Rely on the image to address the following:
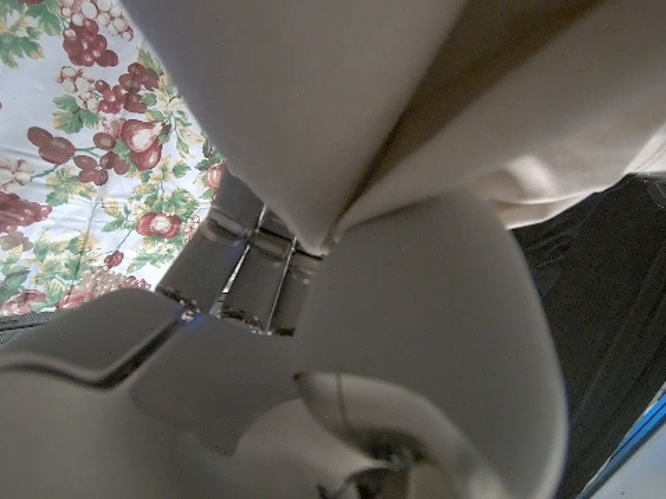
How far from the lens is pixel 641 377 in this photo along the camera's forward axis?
4.906 ft

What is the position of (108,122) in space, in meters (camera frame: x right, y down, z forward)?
(-0.357, -0.186, 0.493)

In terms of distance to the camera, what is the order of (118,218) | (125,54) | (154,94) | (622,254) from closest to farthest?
1. (125,54)
2. (154,94)
3. (118,218)
4. (622,254)

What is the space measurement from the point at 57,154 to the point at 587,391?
7.011 ft

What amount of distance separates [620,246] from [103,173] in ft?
6.438

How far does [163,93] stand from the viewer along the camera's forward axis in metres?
0.529

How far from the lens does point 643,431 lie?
148.7cm

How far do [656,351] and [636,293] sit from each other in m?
0.289

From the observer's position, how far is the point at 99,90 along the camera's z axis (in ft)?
1.526

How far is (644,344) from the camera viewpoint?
58.21 inches

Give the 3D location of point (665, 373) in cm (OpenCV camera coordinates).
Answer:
(156.8, 54.3, 144.7)

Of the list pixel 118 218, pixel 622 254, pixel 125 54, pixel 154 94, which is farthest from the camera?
pixel 622 254

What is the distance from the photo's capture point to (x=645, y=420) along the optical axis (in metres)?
1.500

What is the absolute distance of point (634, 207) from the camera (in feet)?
4.649

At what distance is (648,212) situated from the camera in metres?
1.418

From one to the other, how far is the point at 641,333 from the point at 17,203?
7.358ft

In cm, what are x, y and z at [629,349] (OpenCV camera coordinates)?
(143.6, 45.3, 148.8)

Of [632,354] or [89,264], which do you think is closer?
[89,264]

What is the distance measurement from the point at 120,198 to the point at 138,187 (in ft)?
0.116

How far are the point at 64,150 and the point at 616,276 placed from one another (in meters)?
2.027

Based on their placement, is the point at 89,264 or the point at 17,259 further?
the point at 89,264

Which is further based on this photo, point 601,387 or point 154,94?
point 601,387

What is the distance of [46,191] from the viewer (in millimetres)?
474
